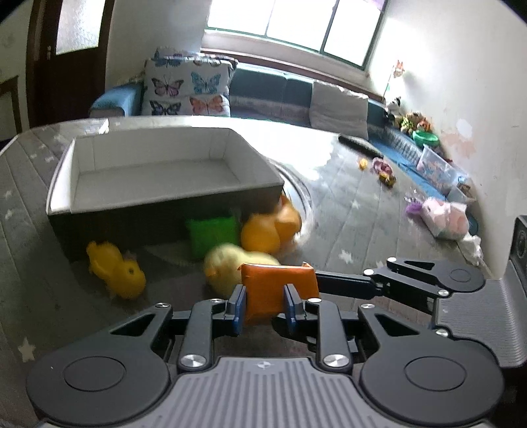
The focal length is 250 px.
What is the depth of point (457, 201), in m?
1.45
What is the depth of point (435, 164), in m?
1.59
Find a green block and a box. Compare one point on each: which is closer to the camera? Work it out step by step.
Green block: at (207, 233), depth ≈ 25.5 cm
Box: at (128, 189), depth ≈ 31.4 cm
Depths: 25.5 < 31.4
Closer: green block
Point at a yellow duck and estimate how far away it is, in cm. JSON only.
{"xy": [123, 277], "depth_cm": 19.0}
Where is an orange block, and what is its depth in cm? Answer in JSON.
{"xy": [264, 281], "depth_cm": 15.8}
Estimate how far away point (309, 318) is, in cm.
10.1
